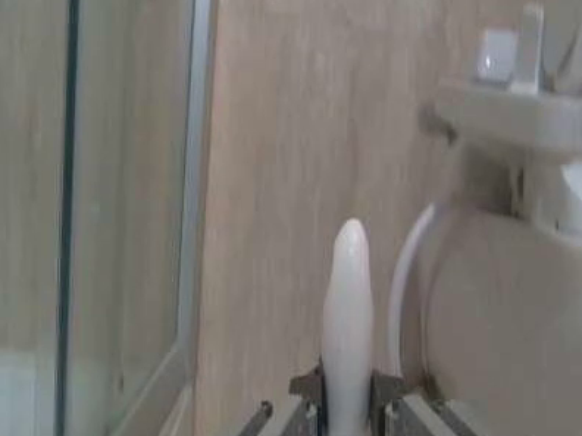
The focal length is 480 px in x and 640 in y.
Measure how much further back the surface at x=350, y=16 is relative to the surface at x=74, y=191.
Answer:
The extra depth of the surface at x=350, y=16 over the surface at x=74, y=191 is 12.5in.
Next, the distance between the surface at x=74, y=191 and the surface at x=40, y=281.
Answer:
A string stretched from the surface at x=74, y=191 to the surface at x=40, y=281 would measure 2.6in.
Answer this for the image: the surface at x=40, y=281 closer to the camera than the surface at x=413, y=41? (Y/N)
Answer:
Y
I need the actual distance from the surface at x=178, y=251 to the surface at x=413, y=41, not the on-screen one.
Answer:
The vector from the surface at x=178, y=251 to the surface at x=413, y=41 has a length of 18.0in.
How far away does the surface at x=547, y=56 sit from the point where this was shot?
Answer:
The estimated depth of the surface at x=547, y=56 from the camera is 18.6in.
